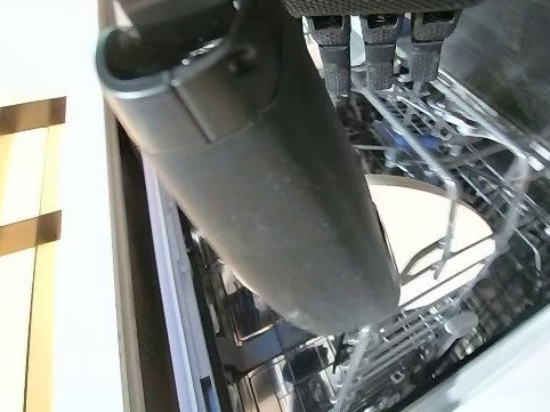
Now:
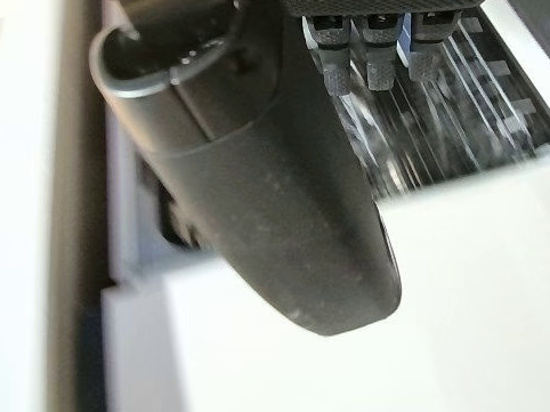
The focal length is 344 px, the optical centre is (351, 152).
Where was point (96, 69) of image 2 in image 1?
on the gripper
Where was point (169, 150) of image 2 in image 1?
on the gripper
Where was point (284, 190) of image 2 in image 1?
on the gripper
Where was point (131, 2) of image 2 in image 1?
on the gripper
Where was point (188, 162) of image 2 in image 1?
on the gripper
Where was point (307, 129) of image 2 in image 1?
on the gripper
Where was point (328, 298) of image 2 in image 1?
on the gripper
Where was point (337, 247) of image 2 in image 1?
on the gripper
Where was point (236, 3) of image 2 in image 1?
on the gripper
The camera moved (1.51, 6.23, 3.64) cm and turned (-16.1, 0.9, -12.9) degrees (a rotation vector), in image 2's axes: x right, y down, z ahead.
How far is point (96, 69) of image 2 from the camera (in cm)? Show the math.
Same point in image 1: it moves with the camera, so can't triangulate
Depth by eye ≈ 5.0 cm
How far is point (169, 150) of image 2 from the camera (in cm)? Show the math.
Same point in image 1: it moves with the camera, so can't triangulate
Depth by eye ≈ 5.5 cm
